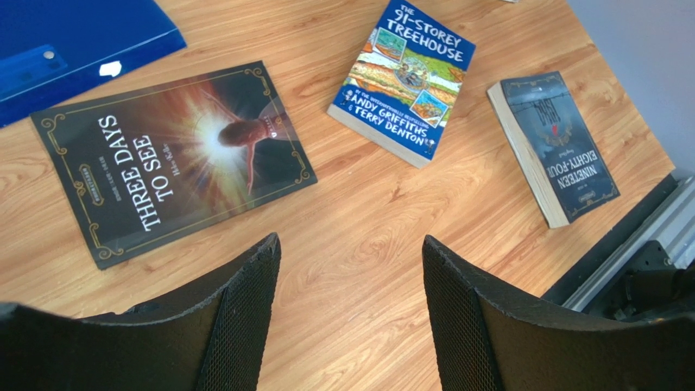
> Camera-to-pixel (217, 231) range? Answer in a sentence.
From where the picture was taken, pixel (217, 231) is about 337 millimetres away.
> farther from camera: pixel (65, 336) than pixel (419, 76)? (yes/no)
No.
> Please compute the straight-line distance between pixel (233, 205) and pixel (65, 336). Tell me briefly.
Straight-line distance, pixel (233, 205) to pixel (65, 336): 307 millimetres.
> Depth to pixel (31, 270), please. Answer in a sentence.
Pixel (31, 270) sits 283 millimetres from the camera.
> How far is pixel (635, 80) from where the picture was taken? Answer in a sentence.
Measured from the camera, pixel (635, 80) is 606 millimetres away.
> what is distance of pixel (233, 205) to the camera
Answer in a sentence.
The camera sees pixel (233, 205) at a depth of 337 millimetres.
> At what distance from the camera does pixel (232, 71) appear? Answer in a sentence.
The camera sees pixel (232, 71) at a depth of 365 millimetres.
